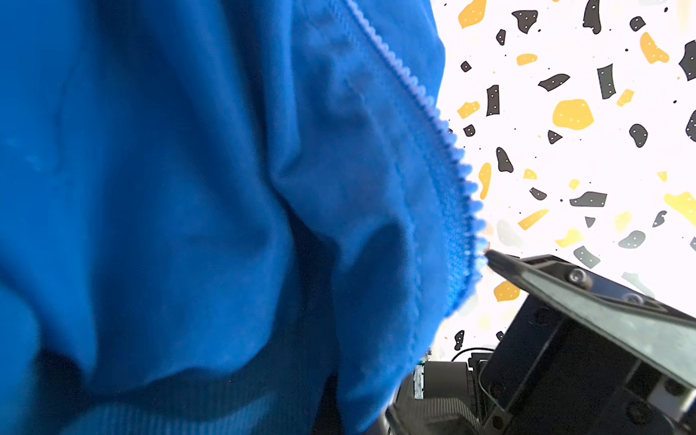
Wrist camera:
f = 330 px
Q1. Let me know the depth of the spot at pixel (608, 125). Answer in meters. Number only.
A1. 0.598

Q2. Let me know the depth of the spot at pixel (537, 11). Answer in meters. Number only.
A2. 0.593

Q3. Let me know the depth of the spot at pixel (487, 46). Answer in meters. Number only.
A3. 0.622

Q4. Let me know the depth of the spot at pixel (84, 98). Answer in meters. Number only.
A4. 0.062

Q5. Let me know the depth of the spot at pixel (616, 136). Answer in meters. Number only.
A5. 0.598

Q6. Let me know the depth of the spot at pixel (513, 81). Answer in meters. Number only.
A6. 0.621

